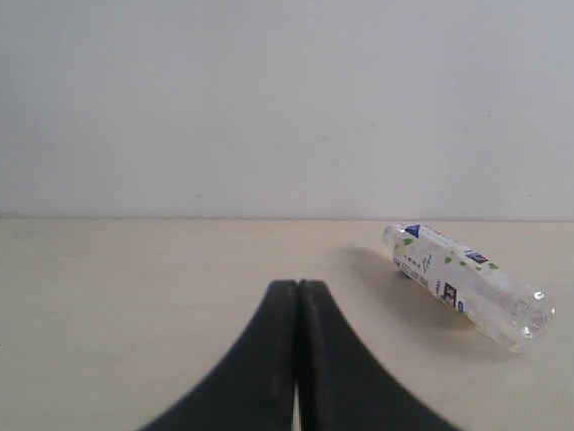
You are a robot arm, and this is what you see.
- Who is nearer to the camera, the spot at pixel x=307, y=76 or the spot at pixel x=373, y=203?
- the spot at pixel x=307, y=76
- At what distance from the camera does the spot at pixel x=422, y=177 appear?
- around 69.3 cm
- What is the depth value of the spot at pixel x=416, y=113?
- around 64.4 cm
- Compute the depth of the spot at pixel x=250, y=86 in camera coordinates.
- around 61.0 cm
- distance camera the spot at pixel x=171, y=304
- around 50.7 cm
